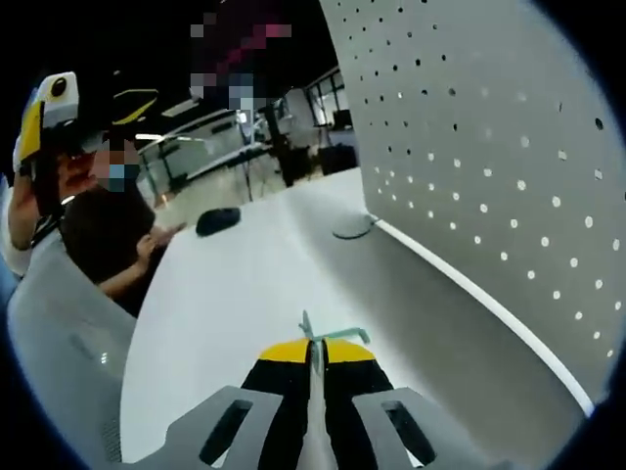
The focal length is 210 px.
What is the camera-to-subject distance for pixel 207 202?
356.0cm

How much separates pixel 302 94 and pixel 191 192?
3572mm

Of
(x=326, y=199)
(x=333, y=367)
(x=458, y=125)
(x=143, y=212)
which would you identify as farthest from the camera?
(x=143, y=212)

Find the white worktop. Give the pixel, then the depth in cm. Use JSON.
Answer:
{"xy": [225, 294], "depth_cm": 20.7}

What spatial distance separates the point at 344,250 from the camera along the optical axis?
22.9 centimetres

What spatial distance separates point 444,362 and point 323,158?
2.660 metres

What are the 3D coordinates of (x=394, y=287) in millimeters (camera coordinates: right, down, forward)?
(68, 39, 169)

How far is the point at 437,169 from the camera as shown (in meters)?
0.134

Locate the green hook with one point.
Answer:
(333, 334)

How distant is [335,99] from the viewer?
4.166 meters

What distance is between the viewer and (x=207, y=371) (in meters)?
0.127

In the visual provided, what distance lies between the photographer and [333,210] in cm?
32.2

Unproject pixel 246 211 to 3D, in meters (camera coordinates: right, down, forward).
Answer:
(-0.143, -0.062, 0.406)

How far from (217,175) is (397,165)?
17.409 ft

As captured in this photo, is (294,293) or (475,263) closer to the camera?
(475,263)

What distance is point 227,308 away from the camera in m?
0.187

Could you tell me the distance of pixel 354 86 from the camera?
17.4 centimetres

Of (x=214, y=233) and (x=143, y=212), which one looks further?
(x=143, y=212)

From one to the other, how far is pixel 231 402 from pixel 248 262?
21.2 cm
